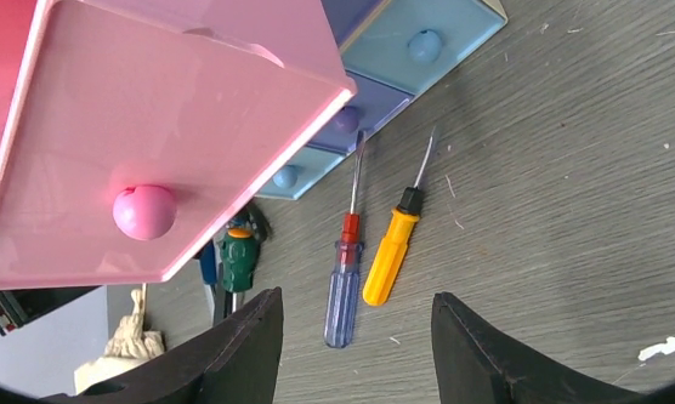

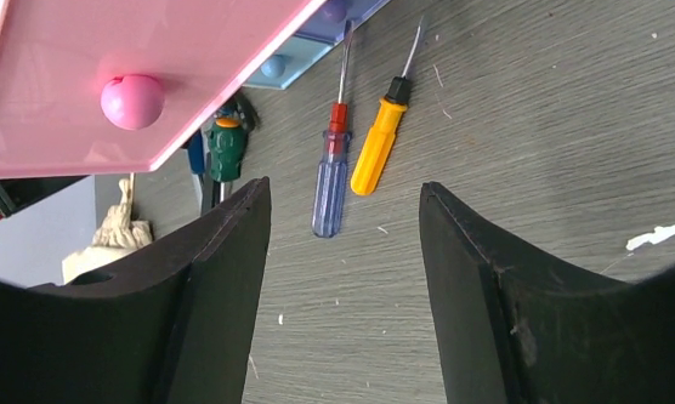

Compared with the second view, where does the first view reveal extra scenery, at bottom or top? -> top
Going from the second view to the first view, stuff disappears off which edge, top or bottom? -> bottom
